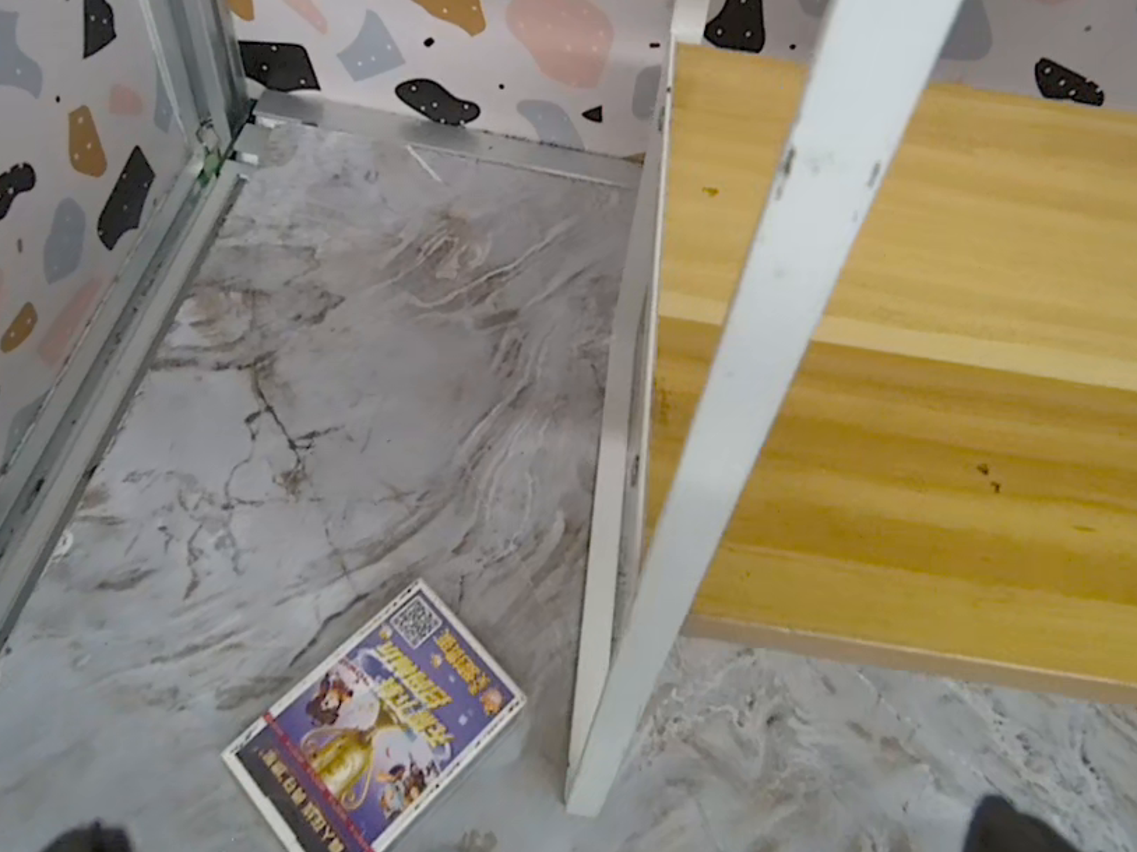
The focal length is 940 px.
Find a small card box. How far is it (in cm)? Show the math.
Pixel: (376, 740)
Edges: (311, 670), (431, 801)
Size in the image = √((431 - 311)² + (801 - 670)²) = 178 px
Physical size ≈ 5.9 cm
Depth = focal length · physical size / size in the image = 940 · 5.9 / 178 = 31.2 cm
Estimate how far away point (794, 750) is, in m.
0.349
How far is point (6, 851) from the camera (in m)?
0.308
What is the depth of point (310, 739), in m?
0.319
